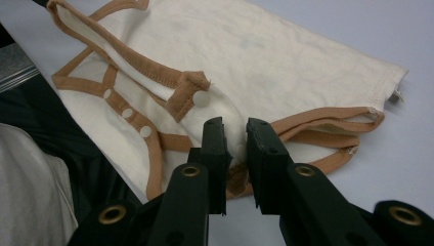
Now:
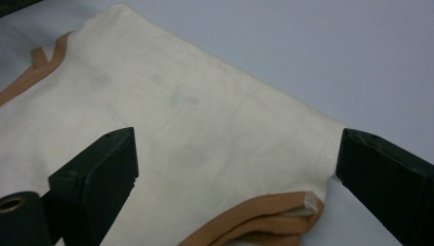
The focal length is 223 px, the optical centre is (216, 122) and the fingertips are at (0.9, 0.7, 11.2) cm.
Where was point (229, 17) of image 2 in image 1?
out of view
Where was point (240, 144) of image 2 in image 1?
[305, 75]
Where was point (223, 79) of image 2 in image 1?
[285, 31]
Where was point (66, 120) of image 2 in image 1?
[157, 48]
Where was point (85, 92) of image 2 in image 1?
[169, 32]
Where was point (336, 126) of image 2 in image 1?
[391, 65]
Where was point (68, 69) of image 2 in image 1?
[152, 14]
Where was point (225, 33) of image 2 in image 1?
out of view
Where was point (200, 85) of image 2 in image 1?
[265, 35]
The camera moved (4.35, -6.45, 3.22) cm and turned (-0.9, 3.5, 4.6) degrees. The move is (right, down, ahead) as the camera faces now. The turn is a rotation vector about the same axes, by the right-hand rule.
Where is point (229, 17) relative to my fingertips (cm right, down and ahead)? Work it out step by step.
In image 1: out of view, so can't triangulate
Estimated depth: about 26.5 cm
Right of the camera = (x - centre x) * depth / focal length = (229 - 216) * 26.5 / 223 = 1.5 cm
Down from the camera = (y - centre y) * depth / focal length = (17 - 122) * 26.5 / 223 = -12.5 cm
Offset = (right, down, depth) - fingertips = (1.5, -12.5, 26.5) - (0.9, 0.7, 11.2) = (0.6, -13.2, 15.3) cm
Is that point where the fingertips would close? no
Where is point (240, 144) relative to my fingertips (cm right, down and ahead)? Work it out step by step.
In image 1: (305, 75)
Lens distortion: small
Corrected for the turn = (305, 75) rotated by (0.9, -3.5, -4.6) degrees = (286, 66)
Disparity in y = 66 - 144 = -78 px
Pixels from centre = 66 - 122 = -56 px
Depth = (focal length * move down - pixels from centre * move ahead) / disparity = (223 * (-6.45) - (-56) * 3.22) / (-78) = (-1438.35 - (-180.32)) / (-78) = -1258.03 / (-78) = 16.1 cm
Right of the camera = (x - centre x) * depth / focal length = (240 - 216) * 16.1 / 223 = 1.7 cm
Down from the camera = (y - centre y) * depth / focal length = (144 - 122) * 16.1 / 223 = 1.6 cm
Offset = (right, down, depth) - fingertips = (1.7, 1.6, 16.1) - (0.9, 0.7, 11.2) = (0.8, 0.9, 4.9) cm
Is that point where the fingertips would close? no
